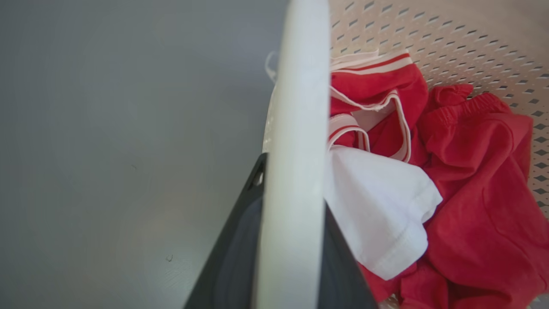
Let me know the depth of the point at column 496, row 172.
14.8 centimeters

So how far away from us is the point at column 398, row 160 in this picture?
14.0 centimeters

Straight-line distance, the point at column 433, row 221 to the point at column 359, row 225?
6.5 centimeters

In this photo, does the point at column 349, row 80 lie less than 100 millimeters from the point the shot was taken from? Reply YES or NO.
NO

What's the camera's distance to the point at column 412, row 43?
14.3 centimeters

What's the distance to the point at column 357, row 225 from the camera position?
13.3 centimeters

